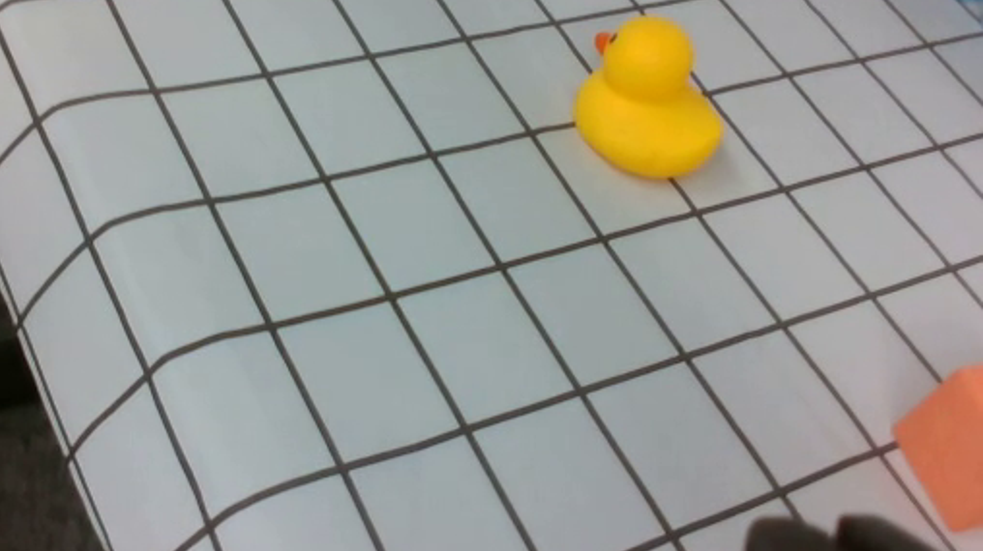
- Which horizontal direction does the orange block near (941, 430) take toward the yellow duck in this image, right or left?
- Left
- If the orange block near (941, 430) were slid to the yellow duck, which way would it move in the image, down or up?
- Up
- Is the yellow duck too wide relative to a 2 centimeters gripper opening? Return a boolean.
- True
